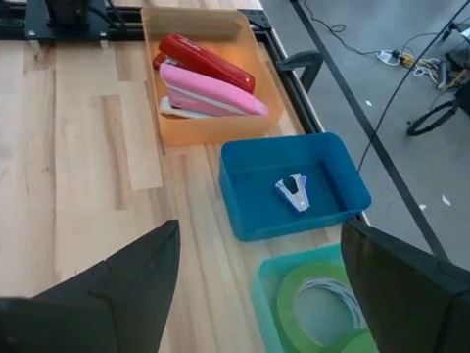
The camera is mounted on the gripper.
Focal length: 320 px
Is the green tape roll positioned on the right of my jaws?
Answer: Yes.
Quick check: is the pink stapler within 70 centimeters of the fingertips on the gripper, as the crow flies?
Answer: Yes.
Against the pale staple remover, is the pink stapler positioned right or left in this shot?
Answer: Left.
Image question: is the green tape roll up or down from the pink stapler?
Answer: Down.
with the pale staple remover as reference, is the pink stapler up or down in the image
Answer: Up.
